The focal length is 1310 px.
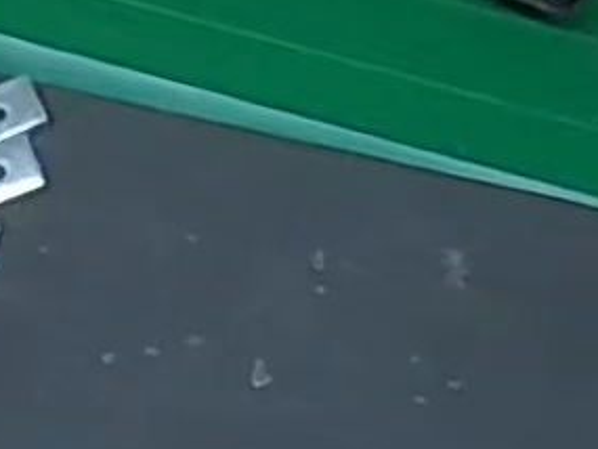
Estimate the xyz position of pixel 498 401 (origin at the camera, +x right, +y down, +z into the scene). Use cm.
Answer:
(6.3, 5.6, 41.0)

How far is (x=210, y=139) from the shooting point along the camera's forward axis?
0.44m

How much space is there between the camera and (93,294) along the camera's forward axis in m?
0.43

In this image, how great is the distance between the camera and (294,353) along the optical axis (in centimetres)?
41.7

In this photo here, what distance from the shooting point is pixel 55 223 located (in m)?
0.43

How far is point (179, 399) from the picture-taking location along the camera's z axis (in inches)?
16.22

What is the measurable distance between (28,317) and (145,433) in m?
0.06

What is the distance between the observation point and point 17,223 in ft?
1.42

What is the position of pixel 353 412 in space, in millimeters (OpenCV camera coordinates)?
(17, 59, 409)

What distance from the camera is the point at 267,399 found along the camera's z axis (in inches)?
16.20

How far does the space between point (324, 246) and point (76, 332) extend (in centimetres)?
8.5

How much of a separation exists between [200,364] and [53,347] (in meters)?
0.05

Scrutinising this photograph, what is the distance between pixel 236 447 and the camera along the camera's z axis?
406 millimetres

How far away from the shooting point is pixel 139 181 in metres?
0.44

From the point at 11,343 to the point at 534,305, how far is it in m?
0.17

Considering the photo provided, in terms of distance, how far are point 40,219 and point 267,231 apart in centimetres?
7.5

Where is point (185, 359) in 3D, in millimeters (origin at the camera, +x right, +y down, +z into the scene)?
(-36, 43, 417)

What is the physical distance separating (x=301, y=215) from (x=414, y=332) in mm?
55
